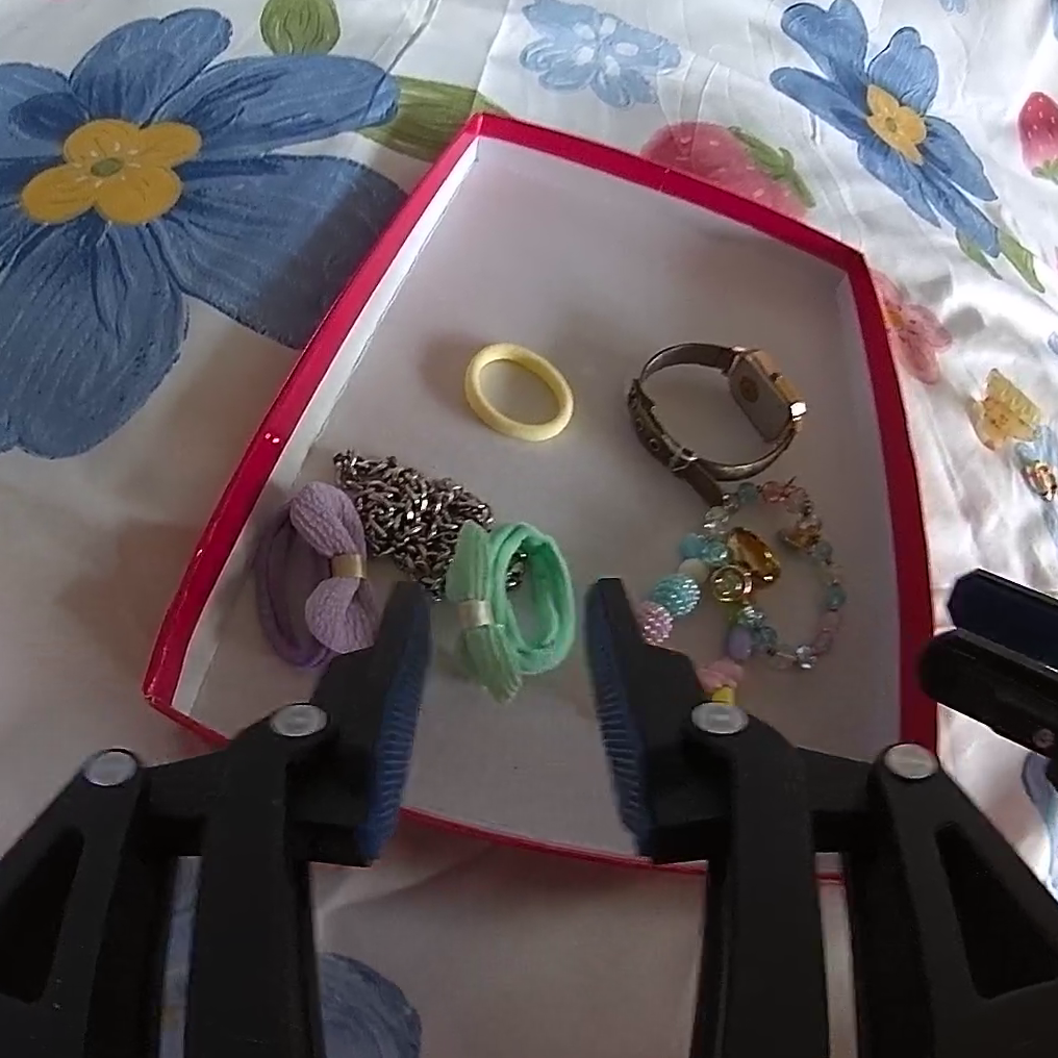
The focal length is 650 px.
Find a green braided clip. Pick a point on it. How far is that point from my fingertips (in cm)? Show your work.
Where the fingertips would meet: at (504, 604), depth ≈ 13.1 cm
Green braided clip: at (493, 646), depth ≈ 15.9 cm
Ahead = object depth − fingertip depth = 15.9 − 13.1 = 2.8 cm
Right of the fingertips ≈ -0.3 cm
Down from the fingertips ≈ 1.9 cm
Distance = √(ahead² + right² + down²) = √(2.8² + (-0.3)² + 1.9²) = 3.4 cm
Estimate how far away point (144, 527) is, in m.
0.159
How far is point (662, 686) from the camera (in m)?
0.086
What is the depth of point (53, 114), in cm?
22.7
